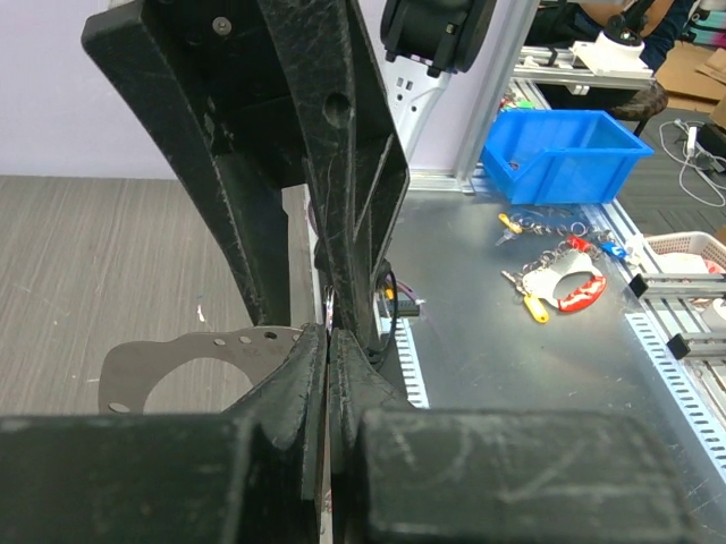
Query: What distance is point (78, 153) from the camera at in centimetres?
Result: It's 77.7 cm away.
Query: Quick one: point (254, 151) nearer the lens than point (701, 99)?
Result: yes
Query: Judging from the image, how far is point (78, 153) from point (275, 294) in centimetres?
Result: 76.7 cm or so.
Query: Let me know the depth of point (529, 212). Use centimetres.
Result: Approximately 88.4 cm.
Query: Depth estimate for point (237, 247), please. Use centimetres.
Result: Close to 16.4 cm.
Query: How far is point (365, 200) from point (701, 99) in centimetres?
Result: Around 408.1 cm, point to point.
